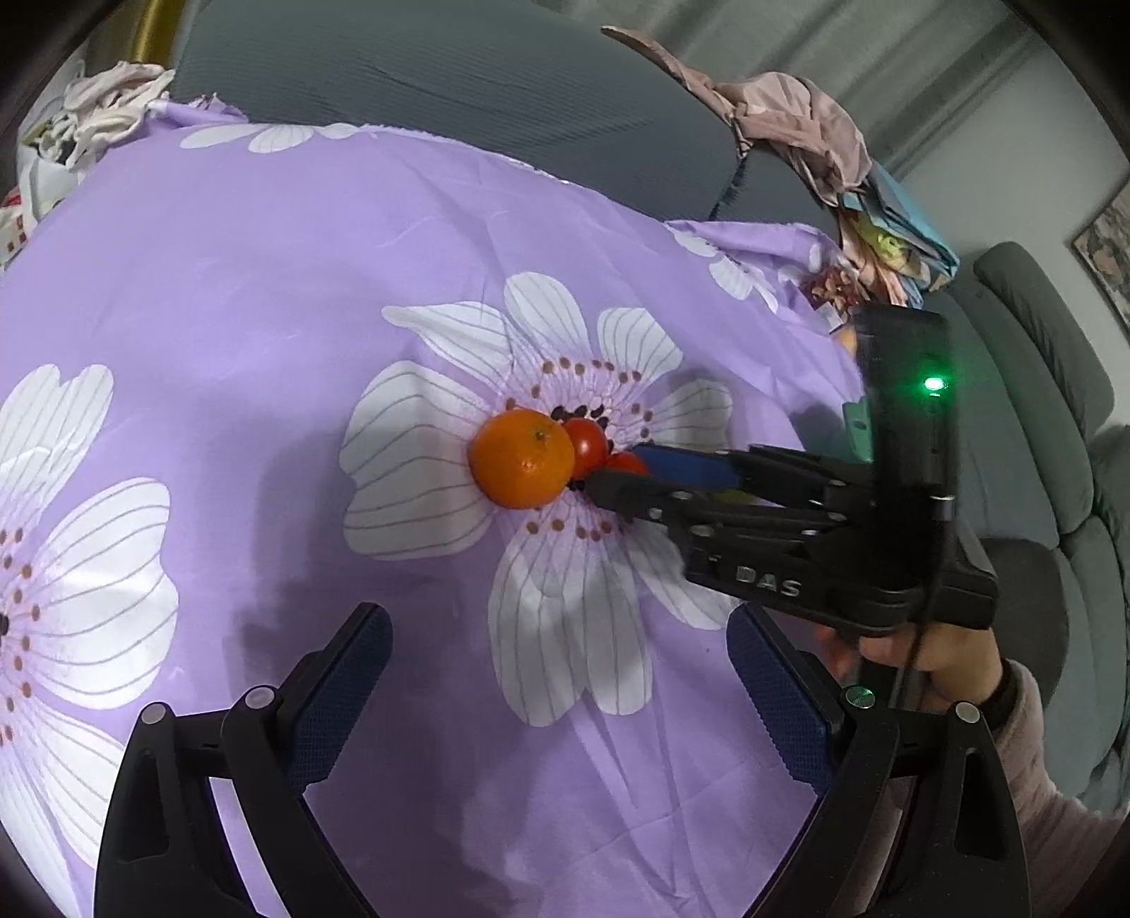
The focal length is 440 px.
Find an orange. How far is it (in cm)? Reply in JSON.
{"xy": [520, 457], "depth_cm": 16.6}
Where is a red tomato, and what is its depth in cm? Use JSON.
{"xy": [590, 444], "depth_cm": 20.2}
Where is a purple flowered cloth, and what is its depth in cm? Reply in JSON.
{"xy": [260, 342], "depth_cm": 15.3}
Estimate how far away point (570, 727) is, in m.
0.147
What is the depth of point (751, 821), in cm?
14.5
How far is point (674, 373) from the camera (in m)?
0.249
